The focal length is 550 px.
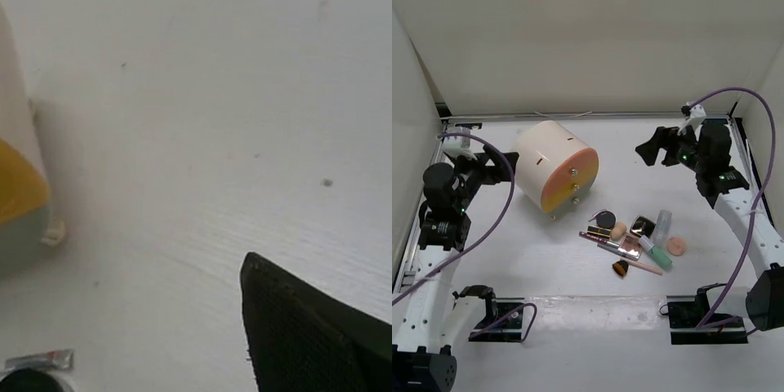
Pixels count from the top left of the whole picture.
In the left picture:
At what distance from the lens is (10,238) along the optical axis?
450 millimetres

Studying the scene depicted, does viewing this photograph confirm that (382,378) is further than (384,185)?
No

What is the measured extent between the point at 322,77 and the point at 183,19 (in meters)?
0.137

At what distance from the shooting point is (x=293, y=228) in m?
0.410

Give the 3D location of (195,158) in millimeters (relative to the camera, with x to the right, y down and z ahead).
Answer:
(-2, -30, 446)

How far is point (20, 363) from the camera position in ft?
1.312

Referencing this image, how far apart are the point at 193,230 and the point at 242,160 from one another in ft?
0.219

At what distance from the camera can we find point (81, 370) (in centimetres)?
39.8

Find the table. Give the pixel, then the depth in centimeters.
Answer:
(322, 98), 44.5 centimeters

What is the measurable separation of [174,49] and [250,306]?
382mm

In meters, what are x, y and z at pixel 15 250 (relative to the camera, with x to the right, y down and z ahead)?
(-0.153, 0.046, 0.445)

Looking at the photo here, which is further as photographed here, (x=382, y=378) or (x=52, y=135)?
(x=52, y=135)

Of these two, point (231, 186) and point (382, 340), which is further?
point (231, 186)

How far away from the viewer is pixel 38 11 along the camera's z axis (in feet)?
1.789

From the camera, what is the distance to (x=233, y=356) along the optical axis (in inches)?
15.10

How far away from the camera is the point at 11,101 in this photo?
12.82 inches

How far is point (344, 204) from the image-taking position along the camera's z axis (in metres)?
0.410

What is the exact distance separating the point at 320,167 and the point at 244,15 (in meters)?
0.159
